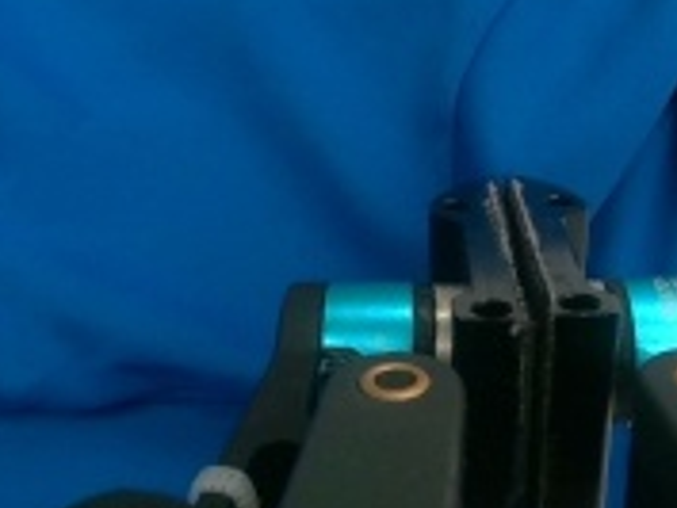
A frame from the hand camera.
The distance between the lens and the spot at (x=552, y=383) is 3 inches.
The estimated depth of the spot at (x=663, y=105) from the camera is 5 inches.
Measured from the camera, the spot at (x=468, y=303) is 3 inches away.
As the crow flies, the spot at (x=468, y=303) to the spot at (x=40, y=425) is 2 inches.
In this photo, of the spot at (x=480, y=471) and the spot at (x=162, y=112), the more distant one is the spot at (x=162, y=112).
The spot at (x=422, y=47) sits 5 inches from the camera.
The z-distance from the camera to the spot at (x=40, y=425) is 4 inches.
